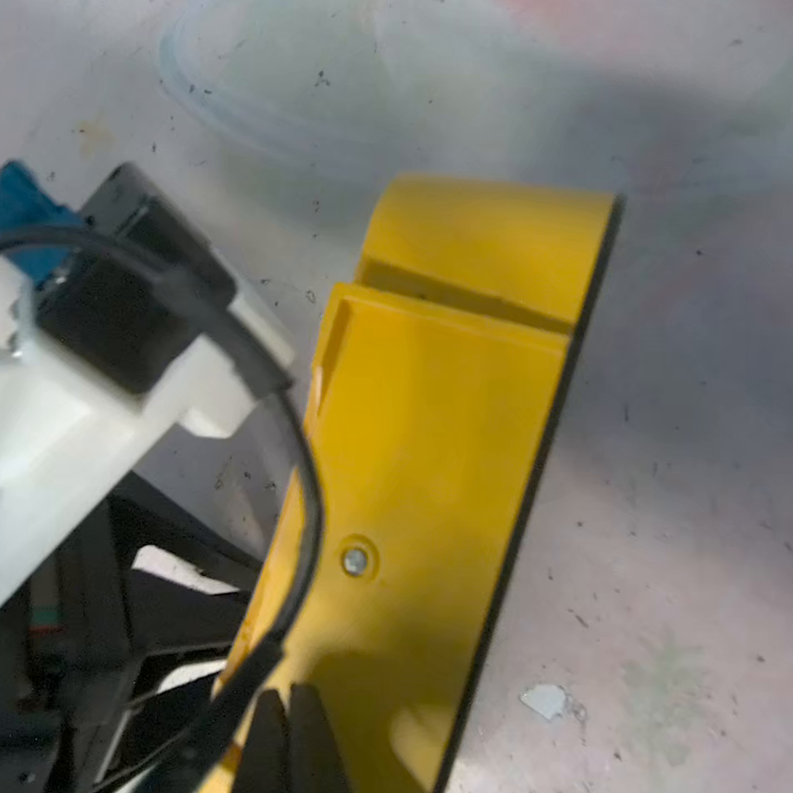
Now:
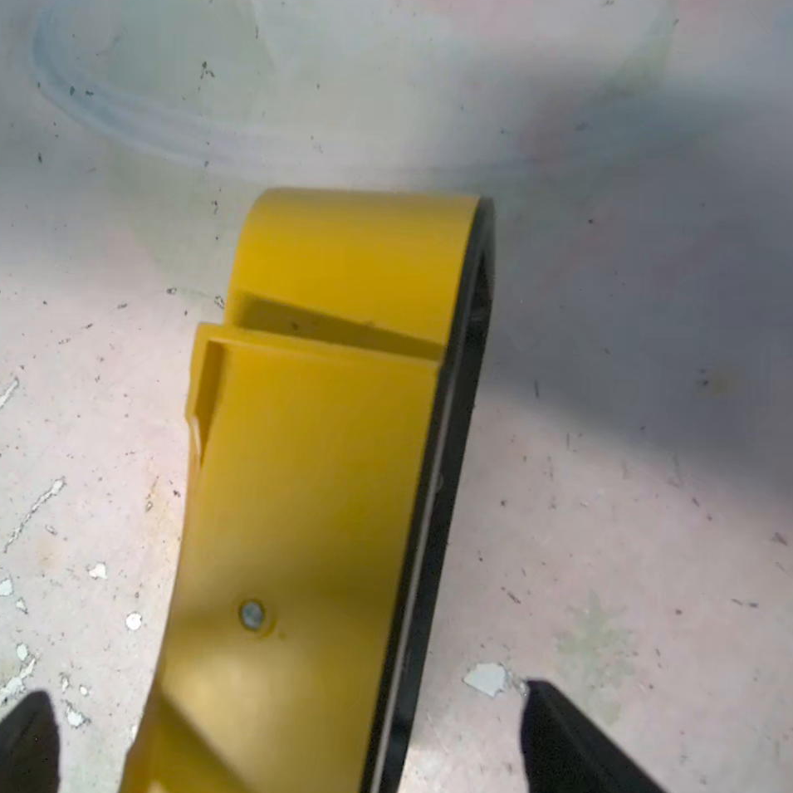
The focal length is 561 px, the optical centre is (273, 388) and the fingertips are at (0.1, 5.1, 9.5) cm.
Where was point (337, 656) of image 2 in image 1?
[438, 608]
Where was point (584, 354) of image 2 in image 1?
[680, 384]
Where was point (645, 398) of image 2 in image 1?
[742, 436]
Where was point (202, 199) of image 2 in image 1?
[304, 198]
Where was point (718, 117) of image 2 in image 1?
out of view
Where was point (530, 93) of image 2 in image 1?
[645, 122]
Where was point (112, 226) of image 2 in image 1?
[214, 215]
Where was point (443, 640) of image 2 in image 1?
[502, 654]
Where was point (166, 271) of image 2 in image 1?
[262, 263]
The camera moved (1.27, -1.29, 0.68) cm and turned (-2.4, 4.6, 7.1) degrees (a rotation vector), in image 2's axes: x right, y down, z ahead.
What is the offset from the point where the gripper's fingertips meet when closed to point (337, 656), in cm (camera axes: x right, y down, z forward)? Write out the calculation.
Same point in image 1: (438, 608)
Lens distortion: small
Without the rotation = (438, 608) rotated by (2.4, -4.6, -7.1) degrees = (412, 559)
Shift in y = 559 - 656 = -97 px
Pixels from centre = 559 - 388 = 171 px
Depth = (focal length * move down - pixels from centre * move ahead) / shift = (561 * (-1.29) - 171 * 0.68) / (-97) = (-723.69 - 116.28) / (-97) = -839.97 / (-97) = 8.7 cm
Right of the camera: about 1.0 cm
Down from the camera: about 3.8 cm
Offset = (right, down, depth) - fingertips = (1.0, 3.8, 8.7) - (0.1, 5.1, 9.5) = (0.9, -1.3, -0.8) cm
Would the fingertips close on that exact spot? maybe
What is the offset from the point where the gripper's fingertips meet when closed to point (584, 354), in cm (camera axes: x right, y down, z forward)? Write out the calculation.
Same point in image 1: (680, 384)
Lens distortion: small
Without the rotation = (680, 384) rotated by (2.4, -4.6, -7.1) degrees = (611, 316)
Shift in y = 316 - 354 = -38 px
Pixels from centre = 316 - 388 = -72 px
Depth = (focal length * move down - pixels from centre * move ahead) / shift = (561 * (-1.29) - (-72) * 0.68) / (-38) = (-723.69 - (-48.96)) / (-38) = -674.73 / (-38) = 17.8 cm
Right of the camera = (x - centre x) * depth / focal length = (584 - 273) * 17.8 / 561 = 9.9 cm
Down from the camera = (y - centre y) * depth / focal length = (354 - 388) * 17.8 / 561 = -1.1 cm
Offset = (right, down, depth) - fingertips = (9.9, -1.1, 17.8) - (0.1, 5.1, 9.5) = (9.8, -6.2, 8.3) cm
Would the fingertips close on that exact spot? no
